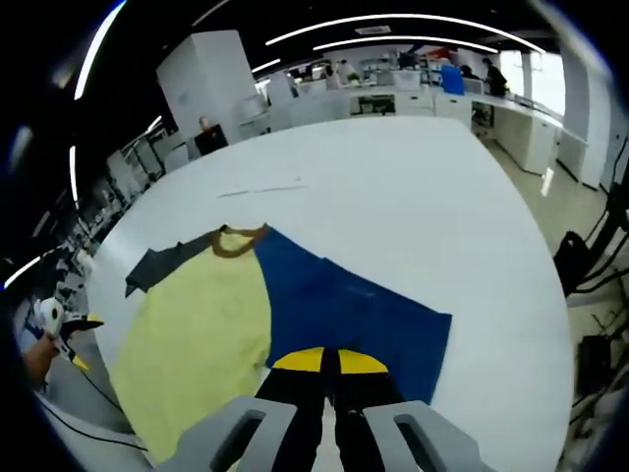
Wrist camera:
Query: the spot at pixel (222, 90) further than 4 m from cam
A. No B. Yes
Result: A
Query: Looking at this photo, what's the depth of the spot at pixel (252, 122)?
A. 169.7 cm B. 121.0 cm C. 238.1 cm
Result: C
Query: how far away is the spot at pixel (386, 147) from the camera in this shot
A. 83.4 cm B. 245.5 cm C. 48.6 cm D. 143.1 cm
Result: C
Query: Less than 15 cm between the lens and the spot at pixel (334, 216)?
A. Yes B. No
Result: B
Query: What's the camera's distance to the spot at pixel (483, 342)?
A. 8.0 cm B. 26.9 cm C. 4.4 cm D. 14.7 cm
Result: D
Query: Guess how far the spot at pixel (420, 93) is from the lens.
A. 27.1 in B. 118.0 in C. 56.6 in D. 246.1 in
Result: C
